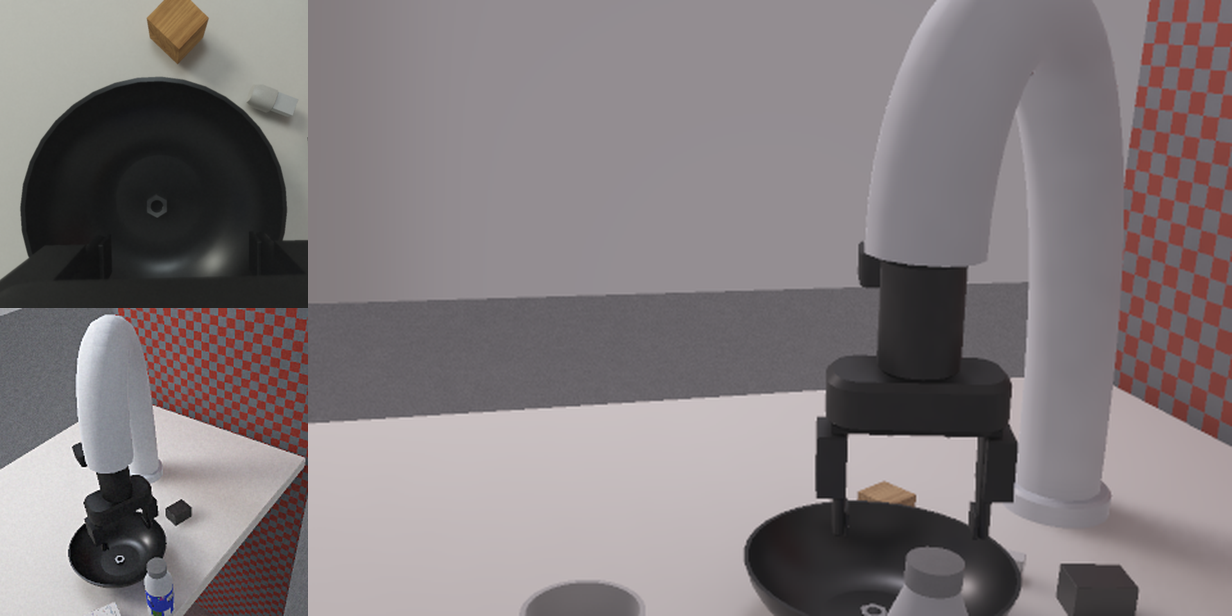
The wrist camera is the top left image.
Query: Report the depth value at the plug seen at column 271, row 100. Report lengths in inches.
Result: ~7.8 in
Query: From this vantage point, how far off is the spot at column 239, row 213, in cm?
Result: ~20.3 cm
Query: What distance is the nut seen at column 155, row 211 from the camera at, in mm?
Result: ~211 mm
